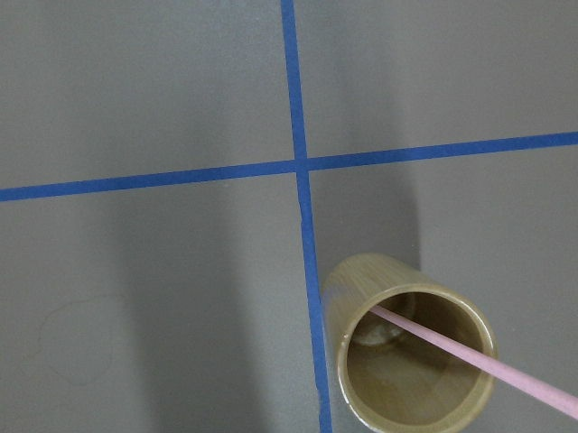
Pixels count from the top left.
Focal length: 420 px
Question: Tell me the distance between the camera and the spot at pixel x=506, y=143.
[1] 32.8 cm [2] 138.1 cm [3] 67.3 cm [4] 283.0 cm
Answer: 1

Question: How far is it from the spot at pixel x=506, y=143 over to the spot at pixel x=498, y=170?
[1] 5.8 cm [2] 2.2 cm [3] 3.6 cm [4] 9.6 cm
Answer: 2

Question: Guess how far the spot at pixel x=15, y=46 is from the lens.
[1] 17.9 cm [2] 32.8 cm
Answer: 2

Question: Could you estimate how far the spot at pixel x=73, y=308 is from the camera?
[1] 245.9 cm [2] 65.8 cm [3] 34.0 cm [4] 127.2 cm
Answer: 3

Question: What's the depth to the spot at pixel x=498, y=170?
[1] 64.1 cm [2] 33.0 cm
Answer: 2

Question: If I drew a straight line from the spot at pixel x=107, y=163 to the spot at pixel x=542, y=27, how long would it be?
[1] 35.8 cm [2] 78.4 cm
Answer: 1

